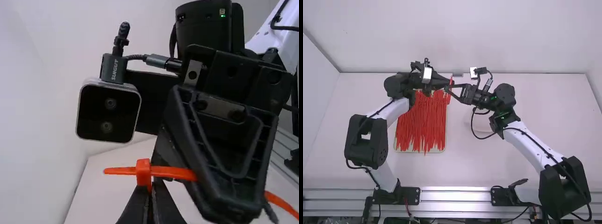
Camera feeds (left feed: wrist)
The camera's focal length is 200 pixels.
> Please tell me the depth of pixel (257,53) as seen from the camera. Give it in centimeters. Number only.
25.1
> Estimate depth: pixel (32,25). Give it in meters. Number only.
0.799
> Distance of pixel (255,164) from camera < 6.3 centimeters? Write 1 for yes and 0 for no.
0
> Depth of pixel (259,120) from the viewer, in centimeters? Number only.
10.8
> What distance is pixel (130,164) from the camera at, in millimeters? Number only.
816
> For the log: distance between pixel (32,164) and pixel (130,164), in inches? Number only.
14.3
